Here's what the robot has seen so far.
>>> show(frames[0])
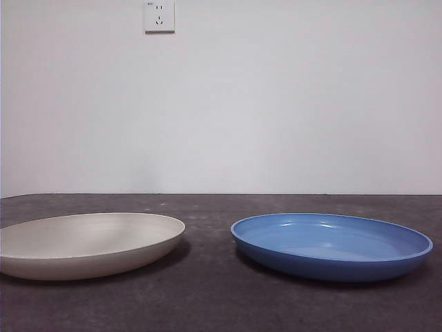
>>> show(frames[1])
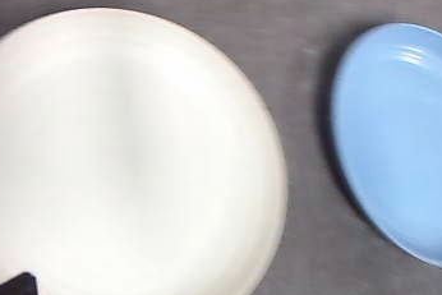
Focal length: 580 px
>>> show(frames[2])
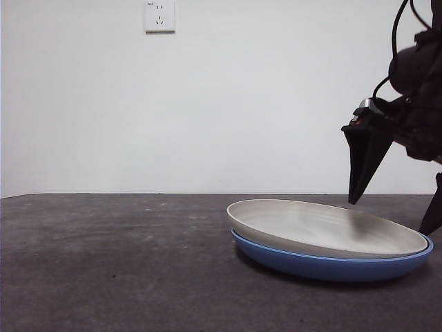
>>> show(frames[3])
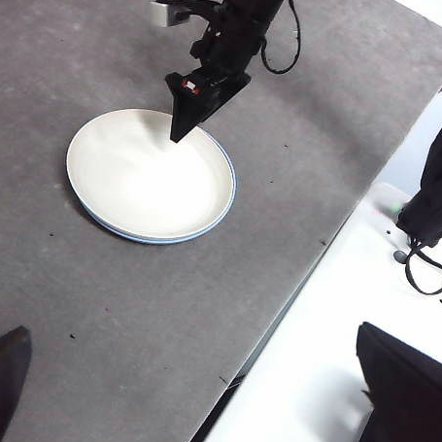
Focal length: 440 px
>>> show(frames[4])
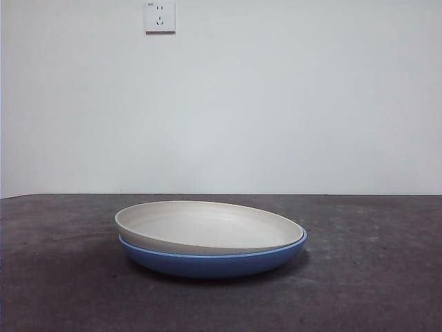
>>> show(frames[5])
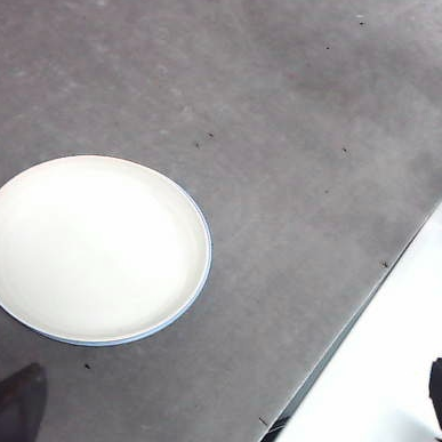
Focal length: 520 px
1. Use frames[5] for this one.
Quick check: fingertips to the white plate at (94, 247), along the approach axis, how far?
roughly 36.6 cm
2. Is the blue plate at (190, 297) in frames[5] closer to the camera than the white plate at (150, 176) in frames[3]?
yes
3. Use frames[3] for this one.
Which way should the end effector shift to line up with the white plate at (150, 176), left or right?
left
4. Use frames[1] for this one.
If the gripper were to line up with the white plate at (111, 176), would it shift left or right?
left
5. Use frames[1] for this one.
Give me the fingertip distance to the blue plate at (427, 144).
roughly 39.4 cm
